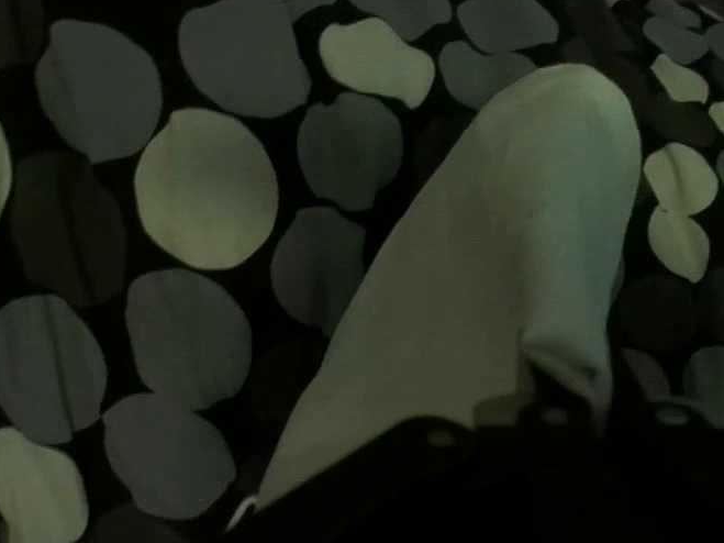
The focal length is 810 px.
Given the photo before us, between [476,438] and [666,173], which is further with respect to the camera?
[666,173]

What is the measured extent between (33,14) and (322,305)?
0.261 meters

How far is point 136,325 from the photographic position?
0.535 m

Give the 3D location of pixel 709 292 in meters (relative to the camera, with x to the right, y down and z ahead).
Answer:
(0.232, 0.014, 0.524)

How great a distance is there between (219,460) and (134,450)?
56 mm

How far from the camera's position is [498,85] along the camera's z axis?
56.4 centimetres

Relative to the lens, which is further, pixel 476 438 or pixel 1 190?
pixel 1 190

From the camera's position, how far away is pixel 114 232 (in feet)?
1.740

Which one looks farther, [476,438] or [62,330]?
[62,330]

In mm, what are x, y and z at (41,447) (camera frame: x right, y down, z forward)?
(-211, 117, 544)

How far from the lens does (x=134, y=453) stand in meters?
0.549

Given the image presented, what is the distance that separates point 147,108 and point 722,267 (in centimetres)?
39.2

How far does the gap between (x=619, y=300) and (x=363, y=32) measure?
25.7 centimetres

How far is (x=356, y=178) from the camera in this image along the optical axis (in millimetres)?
521

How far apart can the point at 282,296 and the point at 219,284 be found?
0.138ft

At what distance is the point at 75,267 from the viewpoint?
1.743 feet

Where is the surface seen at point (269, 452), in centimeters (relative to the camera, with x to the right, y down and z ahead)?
(-6.2, 12.2, 54.5)

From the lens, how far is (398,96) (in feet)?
1.803

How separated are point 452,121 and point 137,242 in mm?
222

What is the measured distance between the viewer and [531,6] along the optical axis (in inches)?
24.41

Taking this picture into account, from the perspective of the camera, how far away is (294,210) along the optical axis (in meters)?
0.519
